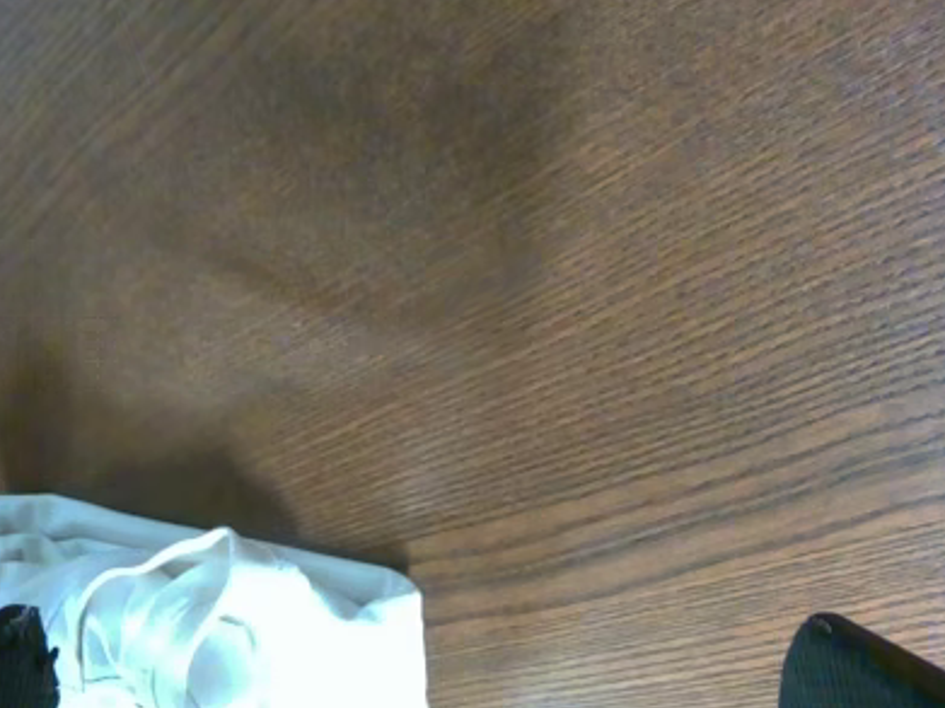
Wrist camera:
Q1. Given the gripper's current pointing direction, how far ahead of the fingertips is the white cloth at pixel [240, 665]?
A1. about 0.087 metres

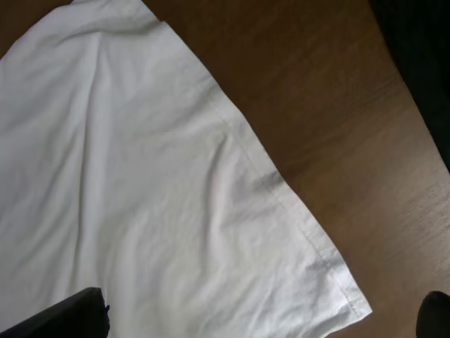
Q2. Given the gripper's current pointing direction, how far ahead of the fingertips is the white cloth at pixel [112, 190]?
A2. about 0.251 metres

